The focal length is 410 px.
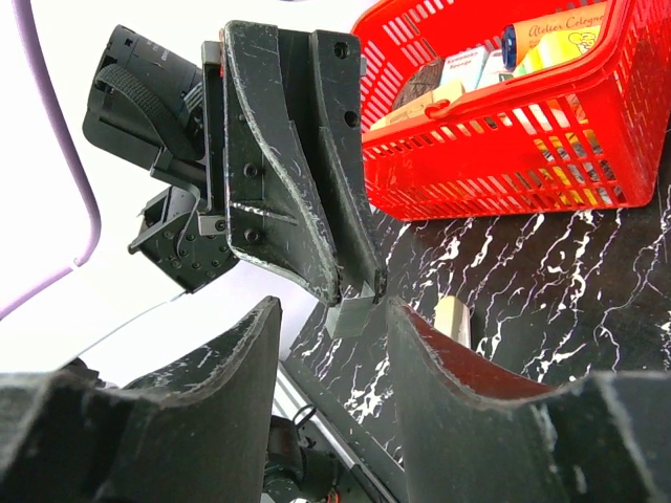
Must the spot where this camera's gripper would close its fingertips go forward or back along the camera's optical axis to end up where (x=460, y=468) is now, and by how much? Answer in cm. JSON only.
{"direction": "back", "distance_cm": 8.5}

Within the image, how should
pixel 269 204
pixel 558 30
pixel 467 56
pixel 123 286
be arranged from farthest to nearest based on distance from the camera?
1. pixel 467 56
2. pixel 558 30
3. pixel 123 286
4. pixel 269 204

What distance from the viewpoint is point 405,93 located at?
68.0 cm

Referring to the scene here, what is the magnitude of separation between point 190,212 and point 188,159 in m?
0.034

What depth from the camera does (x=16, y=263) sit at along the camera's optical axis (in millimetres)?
546

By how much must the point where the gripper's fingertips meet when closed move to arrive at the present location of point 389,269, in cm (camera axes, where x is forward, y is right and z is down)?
(55.7, 8.7, 0.4)

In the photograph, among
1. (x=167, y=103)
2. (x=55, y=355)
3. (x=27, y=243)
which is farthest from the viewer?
(x=27, y=243)

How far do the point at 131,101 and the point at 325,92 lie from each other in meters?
0.123

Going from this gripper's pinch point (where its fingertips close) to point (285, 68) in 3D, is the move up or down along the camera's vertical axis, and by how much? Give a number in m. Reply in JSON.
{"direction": "up", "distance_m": 0.103}

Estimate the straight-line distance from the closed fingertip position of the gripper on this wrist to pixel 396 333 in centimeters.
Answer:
3.5

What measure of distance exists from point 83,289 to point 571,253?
0.504m

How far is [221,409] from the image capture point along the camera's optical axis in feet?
0.238

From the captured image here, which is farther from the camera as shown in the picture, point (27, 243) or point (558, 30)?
point (27, 243)

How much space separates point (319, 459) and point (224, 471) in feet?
1.747

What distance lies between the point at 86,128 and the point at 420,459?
0.264m

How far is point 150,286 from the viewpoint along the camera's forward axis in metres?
0.299

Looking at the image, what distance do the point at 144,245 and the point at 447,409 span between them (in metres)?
0.262

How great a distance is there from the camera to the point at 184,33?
2.016ft

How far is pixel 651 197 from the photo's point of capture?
0.437 metres

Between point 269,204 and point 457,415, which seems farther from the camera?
point 269,204

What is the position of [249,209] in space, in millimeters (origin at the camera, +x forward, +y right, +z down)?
(185, -41, -21)

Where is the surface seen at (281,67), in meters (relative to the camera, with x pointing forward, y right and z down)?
(0.181, -0.026, -0.084)

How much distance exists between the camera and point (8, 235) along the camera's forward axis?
53.6cm

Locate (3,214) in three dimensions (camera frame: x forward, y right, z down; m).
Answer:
(0.529, -0.438, -0.054)

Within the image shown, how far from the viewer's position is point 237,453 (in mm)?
84

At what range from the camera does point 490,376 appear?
0.078 metres
